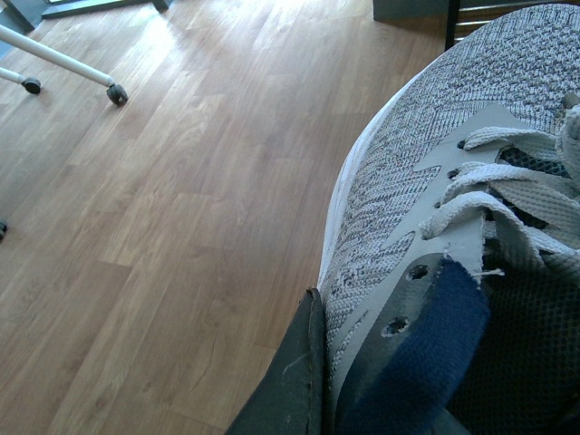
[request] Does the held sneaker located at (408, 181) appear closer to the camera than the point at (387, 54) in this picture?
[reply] Yes
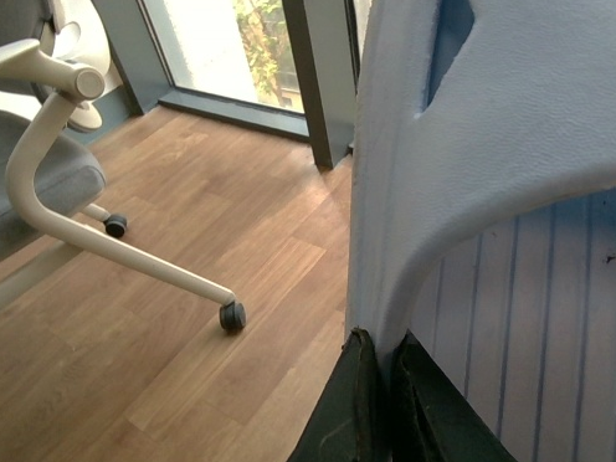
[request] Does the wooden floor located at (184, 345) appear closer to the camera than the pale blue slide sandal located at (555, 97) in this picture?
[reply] No
